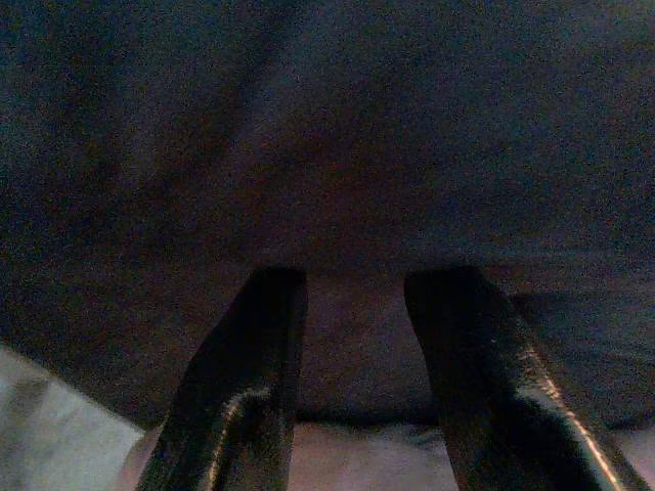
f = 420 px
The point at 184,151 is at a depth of 72 mm.
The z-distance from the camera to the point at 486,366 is 61 mm.
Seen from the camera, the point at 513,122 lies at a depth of 64 mm.
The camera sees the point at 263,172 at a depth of 72 mm.
